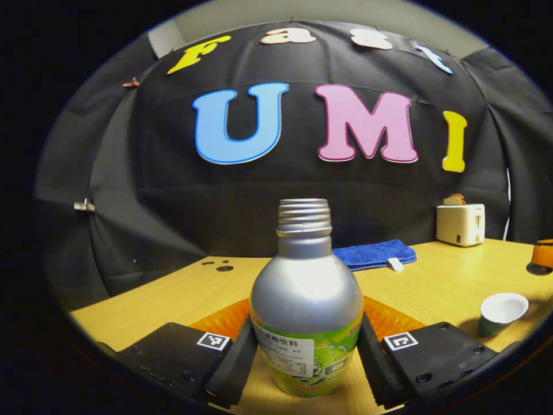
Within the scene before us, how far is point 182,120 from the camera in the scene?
55.4 centimetres

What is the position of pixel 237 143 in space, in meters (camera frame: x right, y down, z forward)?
(-0.125, -0.222, 0.528)

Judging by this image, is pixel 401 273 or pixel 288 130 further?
pixel 288 130

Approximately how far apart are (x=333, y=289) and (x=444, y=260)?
491 millimetres

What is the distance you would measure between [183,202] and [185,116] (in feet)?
1.192

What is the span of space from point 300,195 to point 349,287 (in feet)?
1.499

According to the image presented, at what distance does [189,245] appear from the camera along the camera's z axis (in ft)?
1.985

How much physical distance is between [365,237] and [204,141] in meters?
0.639

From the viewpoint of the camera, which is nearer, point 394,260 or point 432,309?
point 432,309

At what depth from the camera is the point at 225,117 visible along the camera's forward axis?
0.528 metres

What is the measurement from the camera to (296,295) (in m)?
0.076

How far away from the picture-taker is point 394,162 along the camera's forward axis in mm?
476

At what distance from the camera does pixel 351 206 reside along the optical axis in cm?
51.9

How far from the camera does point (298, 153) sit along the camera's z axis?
0.509 metres

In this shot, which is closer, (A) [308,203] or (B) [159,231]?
(A) [308,203]

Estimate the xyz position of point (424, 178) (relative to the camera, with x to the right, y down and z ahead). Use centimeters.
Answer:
(49.7, -11.7, 47.0)

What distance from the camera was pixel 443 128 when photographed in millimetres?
399
